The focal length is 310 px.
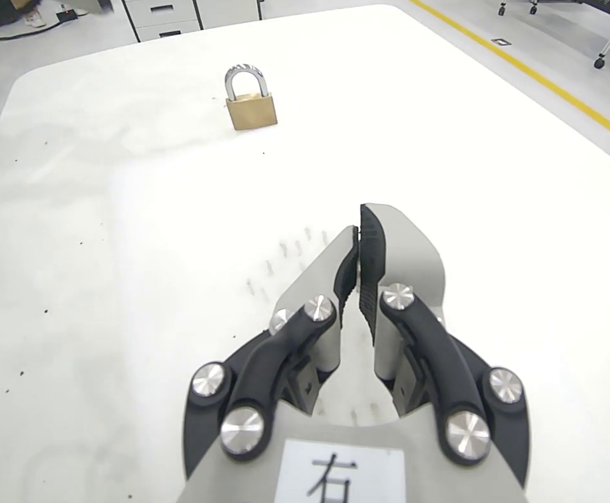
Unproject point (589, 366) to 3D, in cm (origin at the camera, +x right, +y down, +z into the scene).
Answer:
(17.1, 7.1, 16.2)

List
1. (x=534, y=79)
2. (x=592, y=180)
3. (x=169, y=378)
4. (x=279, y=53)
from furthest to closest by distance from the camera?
1. (x=534, y=79)
2. (x=279, y=53)
3. (x=592, y=180)
4. (x=169, y=378)

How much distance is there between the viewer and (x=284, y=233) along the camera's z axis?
0.783 ft

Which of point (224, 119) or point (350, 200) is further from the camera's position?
point (224, 119)

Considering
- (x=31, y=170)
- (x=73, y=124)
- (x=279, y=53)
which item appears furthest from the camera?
(x=279, y=53)

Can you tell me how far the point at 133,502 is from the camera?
157 millimetres

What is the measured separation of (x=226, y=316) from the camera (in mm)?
206

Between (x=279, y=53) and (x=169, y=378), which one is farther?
(x=279, y=53)

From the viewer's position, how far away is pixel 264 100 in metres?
0.296

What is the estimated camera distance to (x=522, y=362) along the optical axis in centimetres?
16.9

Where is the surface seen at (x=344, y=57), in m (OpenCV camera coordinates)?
(0.056, -0.265, 0.391)

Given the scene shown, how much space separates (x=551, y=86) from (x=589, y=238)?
216.9 cm

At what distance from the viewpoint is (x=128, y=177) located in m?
0.293

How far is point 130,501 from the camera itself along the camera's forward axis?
15.7 cm

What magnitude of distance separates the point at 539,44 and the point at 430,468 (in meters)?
3.006

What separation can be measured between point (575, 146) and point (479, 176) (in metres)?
0.129

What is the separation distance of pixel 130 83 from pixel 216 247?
30.9 cm

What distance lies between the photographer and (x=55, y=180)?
0.993 ft

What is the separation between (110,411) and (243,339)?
80mm

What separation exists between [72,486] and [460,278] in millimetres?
252

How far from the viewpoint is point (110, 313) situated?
217 mm

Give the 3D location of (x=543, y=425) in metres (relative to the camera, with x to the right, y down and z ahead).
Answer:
(0.128, 0.096, 0.150)

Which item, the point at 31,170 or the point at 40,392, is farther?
the point at 31,170
